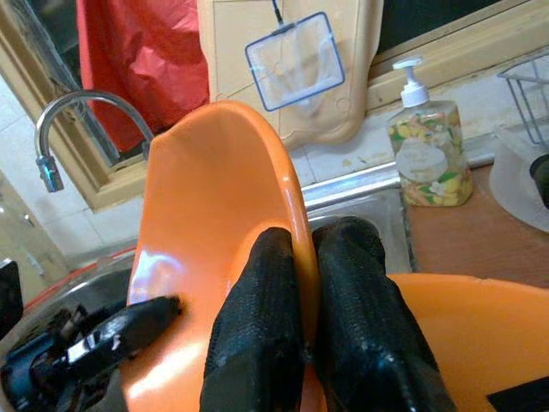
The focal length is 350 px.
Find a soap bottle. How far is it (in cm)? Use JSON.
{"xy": [425, 130], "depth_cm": 39.9}
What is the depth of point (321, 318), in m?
0.068
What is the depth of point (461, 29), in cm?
50.3
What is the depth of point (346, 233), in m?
0.080
